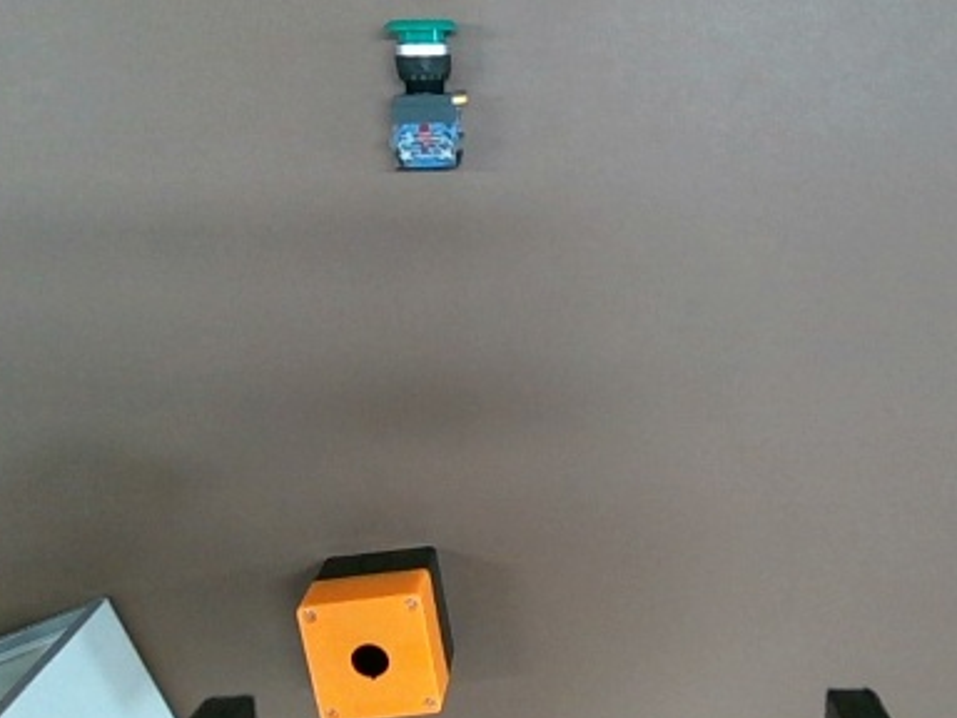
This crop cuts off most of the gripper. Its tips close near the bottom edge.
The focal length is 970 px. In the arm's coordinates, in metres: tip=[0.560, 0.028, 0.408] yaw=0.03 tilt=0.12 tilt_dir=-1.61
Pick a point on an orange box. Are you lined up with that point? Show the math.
Orange box: pixel (370, 617)
Where the gripper would land: (586, 296)
Offset right in the picture ~ -0.125 m
Offset up in the picture ~ -0.172 m
Picture right, in the arm's axes = (cos(yaw), sin(yaw)) = (cos(0.03), sin(0.03)) = (1.000, 0.030)
Picture up, in the arm's axes = (-sin(yaw), cos(yaw)) = (-0.030, 1.000)
Move = offset right * picture right + offset up * picture up = -0.125 * (1.000, 0.030) + (-0.172) * (-0.030, 1.000) = (-0.120, -0.176) m
New position = tip + move = (0.560, 0.028) + (-0.120, -0.176) = (0.440, -0.148) m
Length of the move = sqrt((-0.120)**2 + (-0.176)**2) = 0.213 m
Lined up (within 0.02 m)? 0.213 >= 0.02, so no
